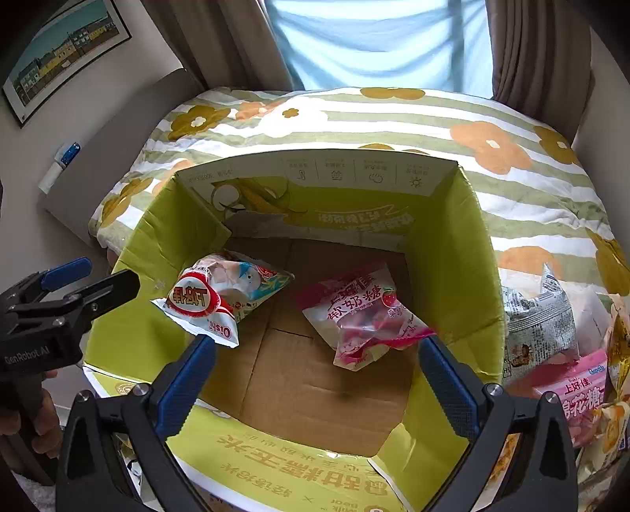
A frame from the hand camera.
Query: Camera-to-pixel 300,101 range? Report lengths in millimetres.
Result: 749
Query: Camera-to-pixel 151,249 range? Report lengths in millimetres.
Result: 220
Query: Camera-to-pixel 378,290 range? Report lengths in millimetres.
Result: 187
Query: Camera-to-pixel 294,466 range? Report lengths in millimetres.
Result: 121
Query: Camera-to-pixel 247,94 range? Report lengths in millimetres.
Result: 902
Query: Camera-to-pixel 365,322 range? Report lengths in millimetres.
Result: 173
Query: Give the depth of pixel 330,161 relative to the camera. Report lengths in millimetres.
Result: 170
